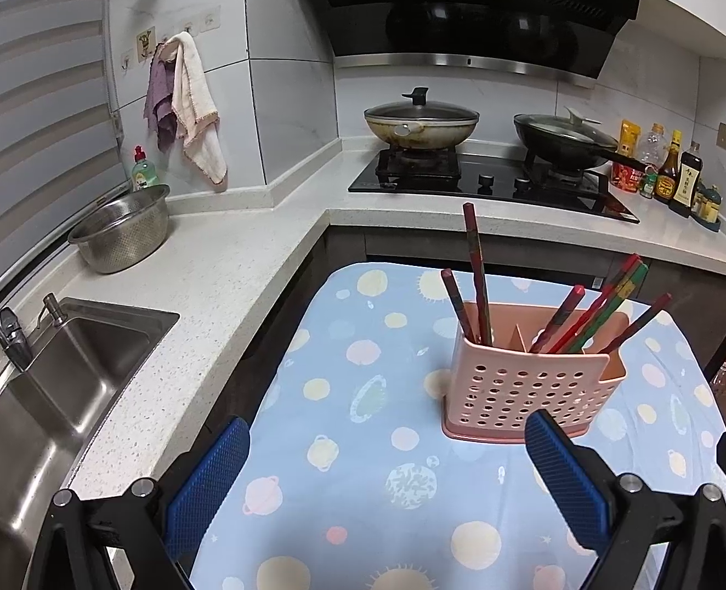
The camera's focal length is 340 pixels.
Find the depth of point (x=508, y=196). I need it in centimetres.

73.6 centimetres

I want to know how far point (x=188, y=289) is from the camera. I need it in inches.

20.1 inches

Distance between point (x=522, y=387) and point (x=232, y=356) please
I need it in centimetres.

34.4 centimetres

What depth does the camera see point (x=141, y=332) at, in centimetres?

43.9 centimetres

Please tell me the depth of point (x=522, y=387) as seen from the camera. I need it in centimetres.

27.0 centimetres

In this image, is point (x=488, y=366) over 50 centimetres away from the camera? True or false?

false

